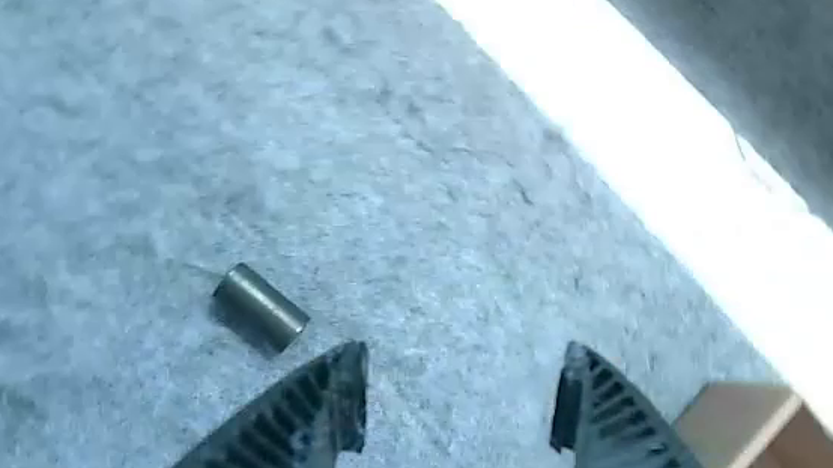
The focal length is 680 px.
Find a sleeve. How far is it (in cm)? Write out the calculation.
Pixel: (262, 306)
Endpoints: (224, 277), (297, 335)
Size in the image = sqrt((297 - 224)**2 + (335 - 277)**2) = 93 px
Real size ~ 3.5 cm
Distance from the camera = focal length * real size / size in the image = 680 * 3.5 / 93 = 25.6 cm
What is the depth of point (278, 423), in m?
0.103
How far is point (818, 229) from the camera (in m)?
0.322
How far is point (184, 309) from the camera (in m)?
0.263
